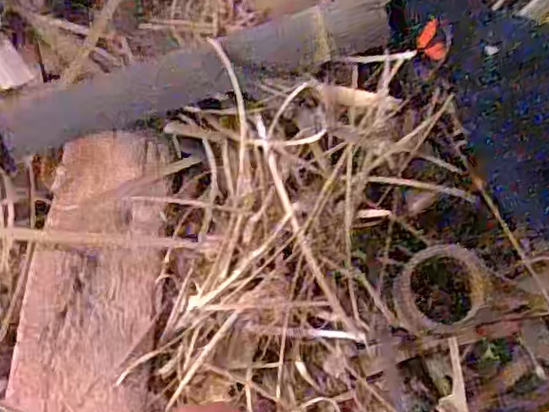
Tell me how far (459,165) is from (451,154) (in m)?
0.01

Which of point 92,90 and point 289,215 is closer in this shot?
point 289,215

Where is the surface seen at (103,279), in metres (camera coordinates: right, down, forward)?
(-0.154, 0.066, 0.561)

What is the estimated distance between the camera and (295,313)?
0.55 m

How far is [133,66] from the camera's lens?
663mm

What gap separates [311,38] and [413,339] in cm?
29.2

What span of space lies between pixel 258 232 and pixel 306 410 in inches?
6.28

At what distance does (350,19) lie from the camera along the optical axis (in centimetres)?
59.4

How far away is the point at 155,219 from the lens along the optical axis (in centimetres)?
57.9

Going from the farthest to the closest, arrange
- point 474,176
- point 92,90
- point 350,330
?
point 92,90, point 474,176, point 350,330

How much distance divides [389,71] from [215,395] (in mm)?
326

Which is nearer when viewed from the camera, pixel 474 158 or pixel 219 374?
pixel 219 374

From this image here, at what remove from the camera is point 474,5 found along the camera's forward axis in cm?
62.8

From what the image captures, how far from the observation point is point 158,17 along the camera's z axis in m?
0.69

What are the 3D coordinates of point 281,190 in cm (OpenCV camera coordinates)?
(0.6, -1.3, 55.6)

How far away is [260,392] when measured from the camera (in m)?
0.53

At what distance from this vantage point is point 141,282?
0.56 meters

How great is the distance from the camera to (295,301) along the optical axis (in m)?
0.55

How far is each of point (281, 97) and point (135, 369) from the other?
0.918ft

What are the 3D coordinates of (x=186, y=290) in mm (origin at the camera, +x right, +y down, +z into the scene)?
(-78, 75, 555)

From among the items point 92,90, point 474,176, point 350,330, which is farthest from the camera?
point 92,90

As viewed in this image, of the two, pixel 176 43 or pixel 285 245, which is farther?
pixel 176 43

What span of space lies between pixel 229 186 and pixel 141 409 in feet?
0.69
